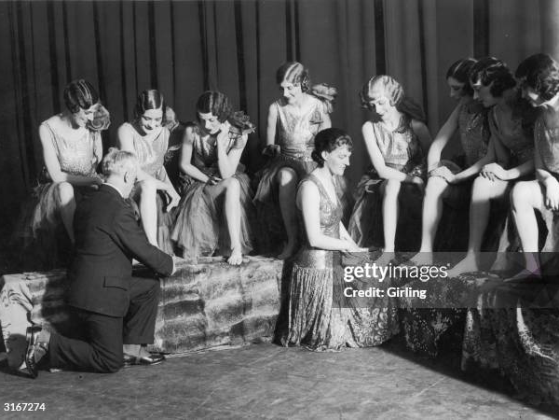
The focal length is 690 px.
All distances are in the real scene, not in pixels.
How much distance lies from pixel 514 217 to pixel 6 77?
13.4 ft

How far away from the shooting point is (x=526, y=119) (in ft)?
10.7

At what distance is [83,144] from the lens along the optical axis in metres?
3.92

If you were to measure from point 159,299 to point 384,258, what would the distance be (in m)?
1.17

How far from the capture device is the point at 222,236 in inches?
154

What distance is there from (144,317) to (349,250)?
1.08m

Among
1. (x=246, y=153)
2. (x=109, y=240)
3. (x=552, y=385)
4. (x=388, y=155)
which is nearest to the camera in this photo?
(x=552, y=385)

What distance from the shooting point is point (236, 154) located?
396 centimetres

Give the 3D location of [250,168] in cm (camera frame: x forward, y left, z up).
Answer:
(459, 20, 28)

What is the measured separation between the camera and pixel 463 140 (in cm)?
364

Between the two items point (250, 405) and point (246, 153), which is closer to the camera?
point (250, 405)

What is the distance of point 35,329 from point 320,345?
1375mm

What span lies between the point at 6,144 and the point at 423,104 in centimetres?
324

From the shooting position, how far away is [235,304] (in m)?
3.65

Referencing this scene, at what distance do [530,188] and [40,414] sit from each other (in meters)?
2.24

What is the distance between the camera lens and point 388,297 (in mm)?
3561

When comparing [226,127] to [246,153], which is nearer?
[226,127]

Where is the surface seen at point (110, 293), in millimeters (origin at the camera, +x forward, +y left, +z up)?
(3158, 777, -383)

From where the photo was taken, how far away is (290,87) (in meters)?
4.10

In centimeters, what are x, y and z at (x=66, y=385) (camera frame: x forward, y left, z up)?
(305, 94, -78)

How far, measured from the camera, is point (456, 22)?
4302mm

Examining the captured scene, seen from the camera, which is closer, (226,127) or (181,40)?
(226,127)

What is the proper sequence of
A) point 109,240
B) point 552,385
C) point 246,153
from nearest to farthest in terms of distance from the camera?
point 552,385
point 109,240
point 246,153
